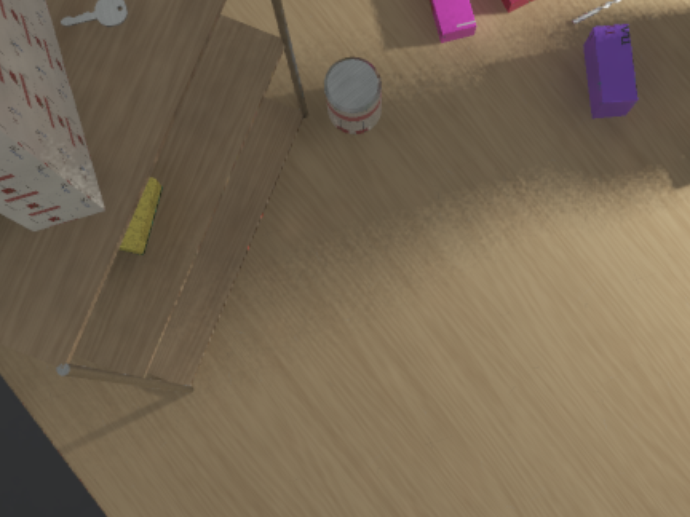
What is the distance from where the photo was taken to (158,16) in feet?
3.242

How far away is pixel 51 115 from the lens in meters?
0.870

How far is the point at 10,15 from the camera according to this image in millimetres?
833

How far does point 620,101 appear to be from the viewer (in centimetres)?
152.8

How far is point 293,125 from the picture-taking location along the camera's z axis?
160.7 cm

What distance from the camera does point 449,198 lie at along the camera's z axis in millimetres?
1601

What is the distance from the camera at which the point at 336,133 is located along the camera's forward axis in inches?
63.58

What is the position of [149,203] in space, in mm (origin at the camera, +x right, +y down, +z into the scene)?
(-184, -52, 1248)

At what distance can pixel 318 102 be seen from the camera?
1620 millimetres

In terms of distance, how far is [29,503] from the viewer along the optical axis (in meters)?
2.490
